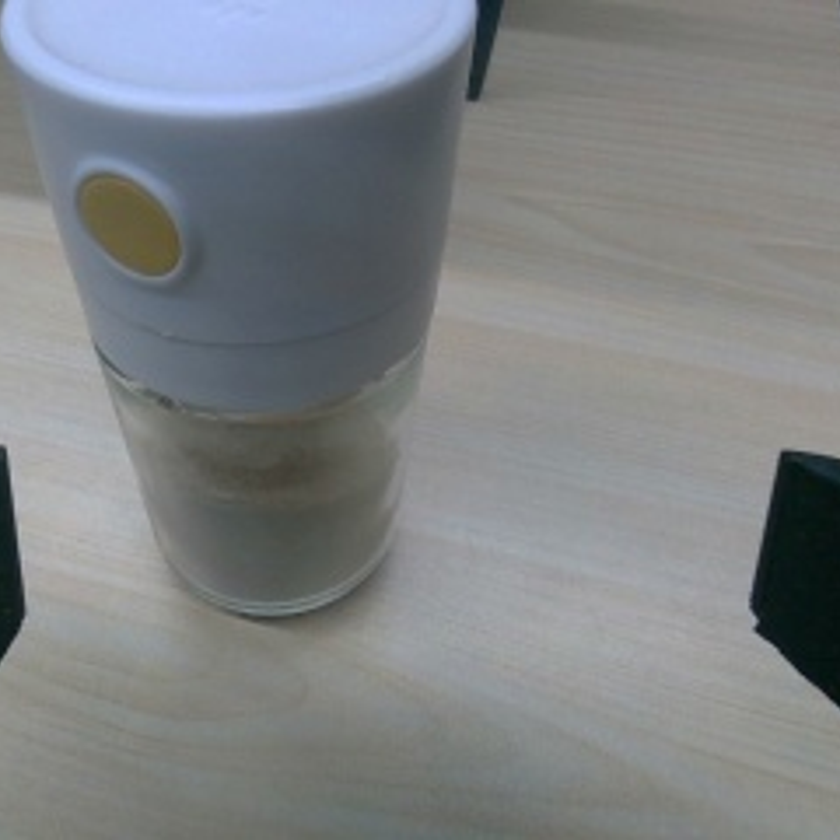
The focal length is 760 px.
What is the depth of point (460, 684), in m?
0.205
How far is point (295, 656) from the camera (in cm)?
21.0
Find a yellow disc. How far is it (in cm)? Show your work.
Position in the image: (127, 218)
Opposite edges: (88, 181), (174, 267)
Size in the image = √((174 − 88)² + (267 − 181)²) = 122 px
Real size ≈ 1.7 cm
Distance = focal length × real size ÷ size in the image = 760 × 1.7 ÷ 122 = 10.6 cm
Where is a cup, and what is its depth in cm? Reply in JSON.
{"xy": [246, 120], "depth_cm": 9.7}
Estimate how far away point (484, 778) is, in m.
0.190
